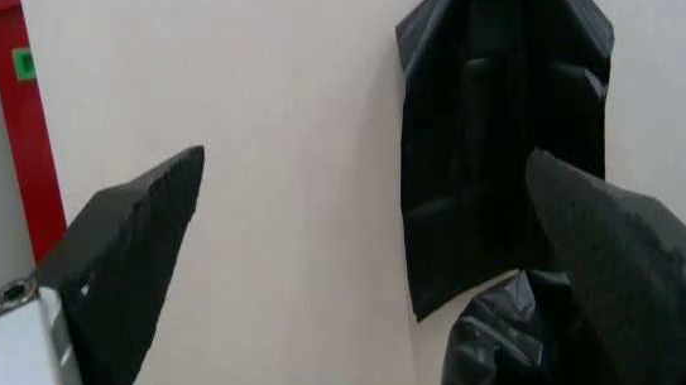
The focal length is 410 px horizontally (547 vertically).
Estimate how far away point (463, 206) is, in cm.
53.9
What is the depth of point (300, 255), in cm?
58.4
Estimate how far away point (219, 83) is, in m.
0.54
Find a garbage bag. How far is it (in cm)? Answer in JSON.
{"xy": [507, 46], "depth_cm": 51.6}
